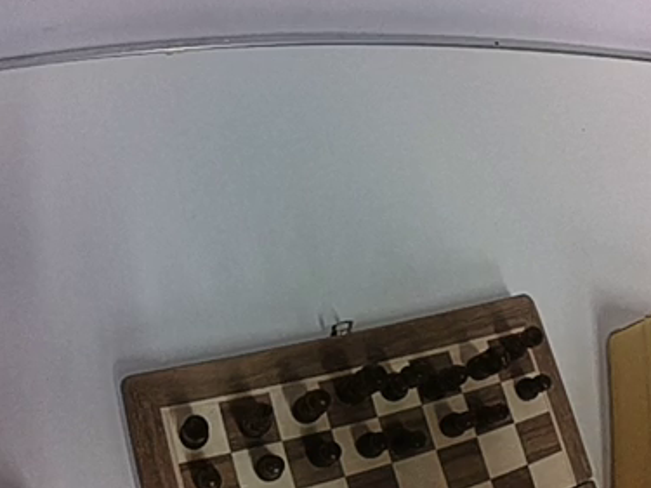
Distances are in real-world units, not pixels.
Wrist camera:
(1) So how far is the spot at (207, 179) from the spot at (52, 433)?
Solution: About 20.2 centimeters
(2) Along the viewing direction, how far away is the spot at (52, 433)?
Solution: About 31.9 centimeters
(3) Give the depth of the spot at (386, 103) relative to the camera.
Solution: About 49.0 centimeters
(4) Which is nearer to us in this shot, the spot at (207, 179) or the spot at (434, 435)?
Solution: The spot at (434, 435)
